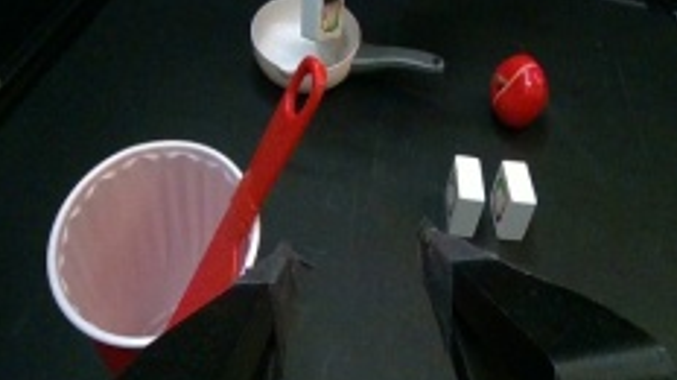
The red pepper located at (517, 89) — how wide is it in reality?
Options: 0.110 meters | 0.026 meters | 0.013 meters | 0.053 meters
0.053 meters
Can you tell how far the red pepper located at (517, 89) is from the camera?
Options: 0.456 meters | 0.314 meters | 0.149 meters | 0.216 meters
0.456 meters
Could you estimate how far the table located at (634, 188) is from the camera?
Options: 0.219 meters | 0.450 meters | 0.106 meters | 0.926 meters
0.450 meters
